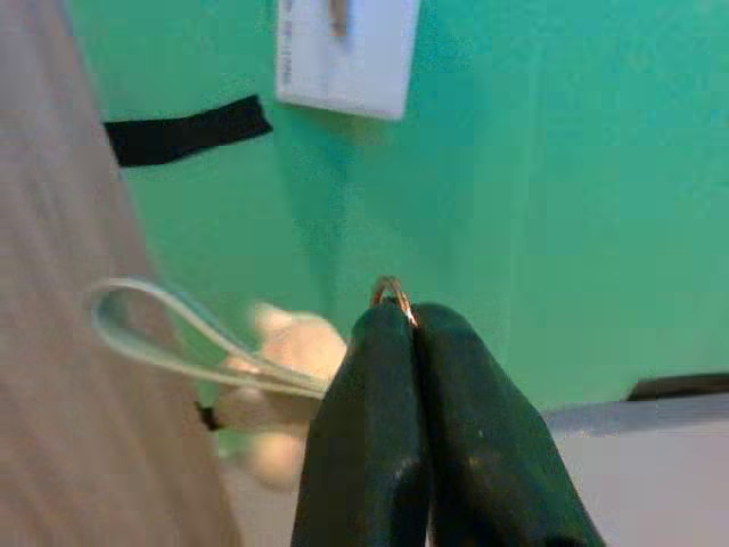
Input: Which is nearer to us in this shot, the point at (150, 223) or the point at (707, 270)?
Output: the point at (150, 223)
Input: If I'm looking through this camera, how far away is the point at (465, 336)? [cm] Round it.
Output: ~8 cm
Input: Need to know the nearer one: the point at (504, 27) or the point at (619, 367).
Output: the point at (504, 27)
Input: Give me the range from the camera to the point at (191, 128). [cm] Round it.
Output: ~17 cm
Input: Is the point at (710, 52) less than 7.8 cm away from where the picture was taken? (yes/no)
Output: no
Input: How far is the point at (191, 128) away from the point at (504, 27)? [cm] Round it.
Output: ~12 cm
